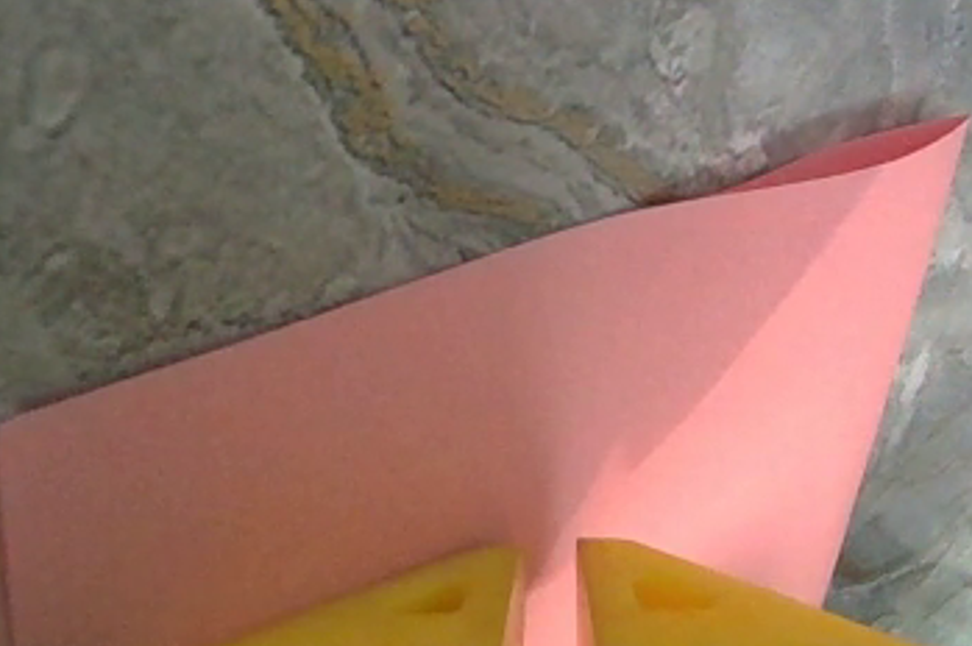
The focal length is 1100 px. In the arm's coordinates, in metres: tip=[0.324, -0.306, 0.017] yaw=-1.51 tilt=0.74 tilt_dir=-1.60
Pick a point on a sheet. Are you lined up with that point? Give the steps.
Sheet: pixel (458, 410)
Going straight down, the gripper lands at: (519, 581)
Error right in the picture ≈ -0.007 m
Error up in the picture ≈ 0.023 m
Picture right, in the arm's axes = (cos(yaw), sin(yaw)) = (cos(-1.51), sin(-1.51)) = (0.061, -0.998)
Picture up, in the arm's axes = (-sin(yaw), cos(yaw)) = (0.998, 0.061)
Move = error right × picture right + error up × picture up = -0.007 × (0.061, -0.998) + 0.023 × (0.998, 0.061) = (0.023, 0.008) m
New position = tip + move = (0.324, -0.306) + (0.023, 0.008) = (0.347, -0.298) m
Distance to move = √(0.023² + 0.008²) = 0.024 m
Lined up (within 0.02 m)? 0.024 ≥ 0.02, so no
